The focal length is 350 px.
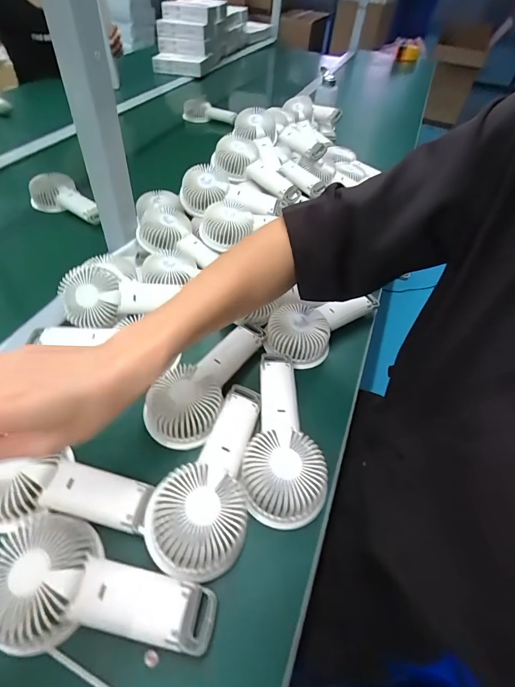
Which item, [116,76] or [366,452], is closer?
[366,452]

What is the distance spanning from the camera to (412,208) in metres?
0.281

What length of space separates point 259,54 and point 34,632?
76.74 inches

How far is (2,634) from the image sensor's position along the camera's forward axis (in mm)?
263

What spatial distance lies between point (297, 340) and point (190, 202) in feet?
1.014

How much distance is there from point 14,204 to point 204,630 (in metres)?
1.061

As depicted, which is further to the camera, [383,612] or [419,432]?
[383,612]

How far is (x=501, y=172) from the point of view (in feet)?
0.771

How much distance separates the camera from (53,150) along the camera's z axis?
81.5cm

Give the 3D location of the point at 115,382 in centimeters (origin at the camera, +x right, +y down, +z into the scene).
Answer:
(-10.8, 2.7, 26.4)

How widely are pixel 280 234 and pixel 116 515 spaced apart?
312mm

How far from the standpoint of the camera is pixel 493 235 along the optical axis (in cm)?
25.2

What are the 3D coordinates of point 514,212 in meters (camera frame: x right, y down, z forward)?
(0.171, -0.089, 0.233)

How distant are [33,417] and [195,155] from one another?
0.932 meters

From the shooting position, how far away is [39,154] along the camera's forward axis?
0.804m

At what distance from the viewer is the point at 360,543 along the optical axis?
413mm

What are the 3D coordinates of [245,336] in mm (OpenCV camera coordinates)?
(-17, -13, 451)

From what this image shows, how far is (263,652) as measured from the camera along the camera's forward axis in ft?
1.018

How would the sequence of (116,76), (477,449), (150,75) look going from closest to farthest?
(477,449), (116,76), (150,75)

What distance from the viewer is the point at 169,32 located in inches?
45.69

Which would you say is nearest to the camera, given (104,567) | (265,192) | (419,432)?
(104,567)

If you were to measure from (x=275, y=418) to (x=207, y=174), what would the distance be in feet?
1.344

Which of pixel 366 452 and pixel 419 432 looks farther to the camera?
pixel 366 452
